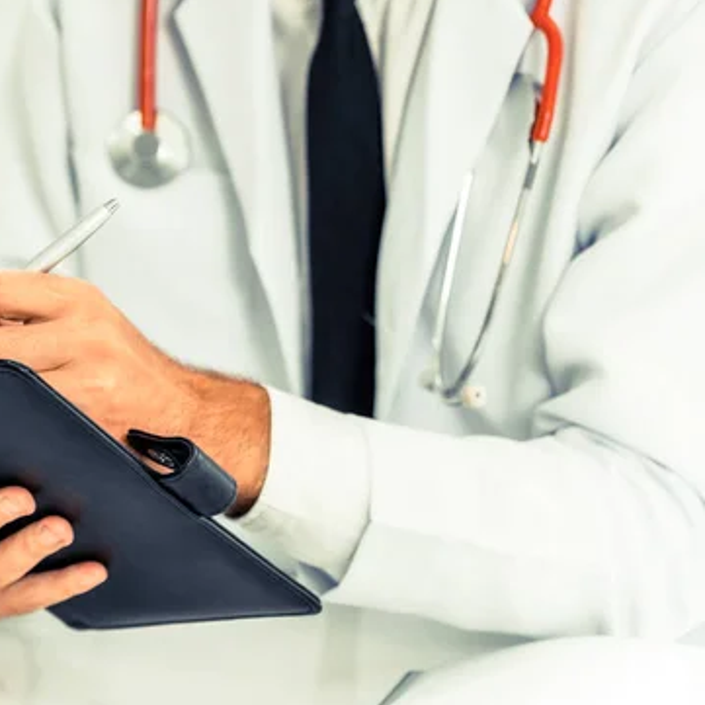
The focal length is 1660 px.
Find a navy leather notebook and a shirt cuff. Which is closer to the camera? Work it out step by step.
Navy leather notebook: pixel (12, 448), depth ~ 69.8 cm
Shirt cuff: pixel (313, 485), depth ~ 81.7 cm
Comparison: 69.8 < 81.7
Closer: navy leather notebook
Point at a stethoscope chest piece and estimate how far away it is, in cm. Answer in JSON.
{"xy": [149, 151], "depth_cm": 106.1}
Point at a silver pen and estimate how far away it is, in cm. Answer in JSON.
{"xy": [67, 243], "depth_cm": 81.3}
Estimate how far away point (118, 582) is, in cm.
77.3
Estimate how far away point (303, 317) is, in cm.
104.8
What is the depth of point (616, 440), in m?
0.86
